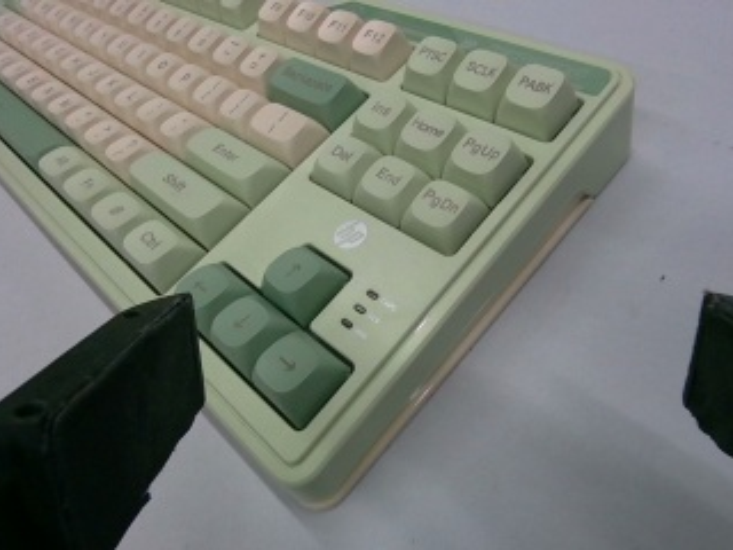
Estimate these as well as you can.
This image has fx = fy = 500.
Question: Which is nearer in depth, the spot at (250,218) or the spot at (179,315)?
Answer: the spot at (179,315)

Question: closest to cam between the spot at (470,338) and the spot at (5,354)?
Answer: the spot at (470,338)

Question: Tell me the distance from the viewpoint to the spot at (397,321). Answer in centimetres.
Answer: 12.2 cm

Question: how far the spot at (60,138) from the spot at (5,354)
Answer in centimetres.
Answer: 8.6 cm

Question: Which is farther from the spot the photo was taken from, the spot at (589,493) or the spot at (60,138)?
Answer: the spot at (60,138)

